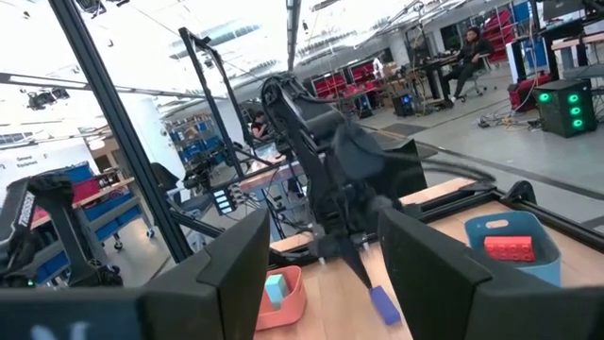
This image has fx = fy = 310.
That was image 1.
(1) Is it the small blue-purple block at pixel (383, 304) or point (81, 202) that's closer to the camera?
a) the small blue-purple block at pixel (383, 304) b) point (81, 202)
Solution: a) the small blue-purple block at pixel (383, 304)
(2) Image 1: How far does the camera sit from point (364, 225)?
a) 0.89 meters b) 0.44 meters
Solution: b) 0.44 meters
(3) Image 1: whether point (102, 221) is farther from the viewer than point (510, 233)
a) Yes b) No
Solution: a) Yes
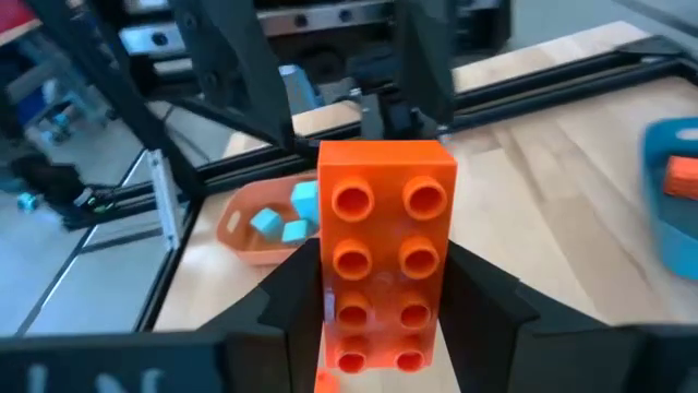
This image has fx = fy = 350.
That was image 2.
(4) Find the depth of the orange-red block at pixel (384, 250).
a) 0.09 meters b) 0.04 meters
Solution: a) 0.09 meters
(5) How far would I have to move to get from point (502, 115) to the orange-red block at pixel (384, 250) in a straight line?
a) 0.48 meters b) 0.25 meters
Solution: a) 0.48 meters
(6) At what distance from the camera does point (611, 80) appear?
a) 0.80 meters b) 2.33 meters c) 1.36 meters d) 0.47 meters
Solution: d) 0.47 meters
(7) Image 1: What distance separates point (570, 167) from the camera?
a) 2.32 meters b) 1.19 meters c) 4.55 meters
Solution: a) 2.32 meters
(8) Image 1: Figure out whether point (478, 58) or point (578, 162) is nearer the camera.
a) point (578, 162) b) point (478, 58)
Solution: a) point (578, 162)
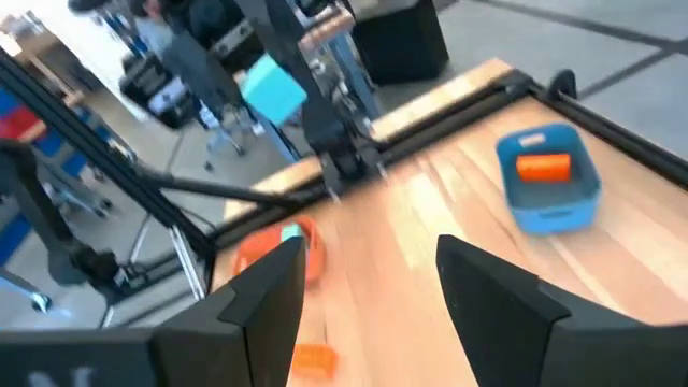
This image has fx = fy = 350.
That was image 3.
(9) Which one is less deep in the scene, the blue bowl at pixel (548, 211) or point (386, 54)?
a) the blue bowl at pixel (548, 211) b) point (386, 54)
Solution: a) the blue bowl at pixel (548, 211)
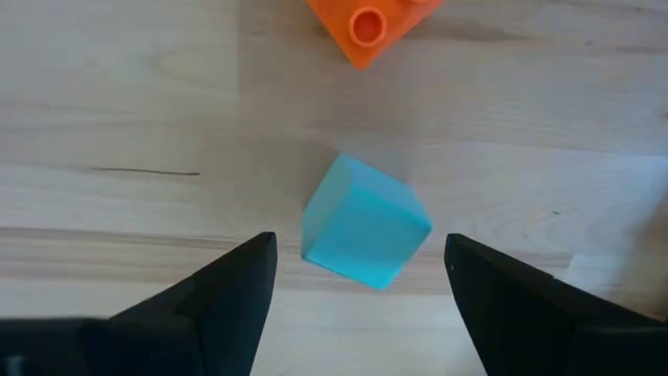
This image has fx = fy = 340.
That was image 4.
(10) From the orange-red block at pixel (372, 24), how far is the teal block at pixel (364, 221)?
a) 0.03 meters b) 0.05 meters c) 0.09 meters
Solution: b) 0.05 meters
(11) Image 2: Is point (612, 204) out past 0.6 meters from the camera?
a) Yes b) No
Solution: b) No
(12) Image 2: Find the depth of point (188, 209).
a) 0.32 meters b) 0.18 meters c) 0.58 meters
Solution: c) 0.58 meters
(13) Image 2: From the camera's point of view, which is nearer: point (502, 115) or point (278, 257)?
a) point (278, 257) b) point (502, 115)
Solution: a) point (278, 257)
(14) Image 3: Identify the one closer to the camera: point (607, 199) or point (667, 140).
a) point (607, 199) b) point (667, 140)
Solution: a) point (607, 199)
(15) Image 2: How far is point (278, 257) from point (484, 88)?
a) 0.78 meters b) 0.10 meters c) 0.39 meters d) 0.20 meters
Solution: c) 0.39 meters
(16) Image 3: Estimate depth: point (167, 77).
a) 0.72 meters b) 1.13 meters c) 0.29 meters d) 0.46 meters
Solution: c) 0.29 meters
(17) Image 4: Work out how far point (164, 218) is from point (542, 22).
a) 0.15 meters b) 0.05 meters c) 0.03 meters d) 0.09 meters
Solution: a) 0.15 meters
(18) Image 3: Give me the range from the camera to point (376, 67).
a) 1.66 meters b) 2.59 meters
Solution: b) 2.59 meters
